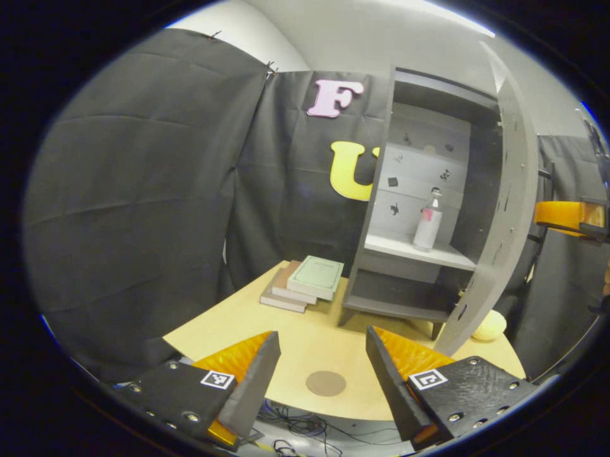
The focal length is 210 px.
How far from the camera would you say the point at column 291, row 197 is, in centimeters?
103.1 cm
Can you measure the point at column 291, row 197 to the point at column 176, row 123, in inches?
28.9 in
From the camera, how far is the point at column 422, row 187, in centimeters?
67.2 cm
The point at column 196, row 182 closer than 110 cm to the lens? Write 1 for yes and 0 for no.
1
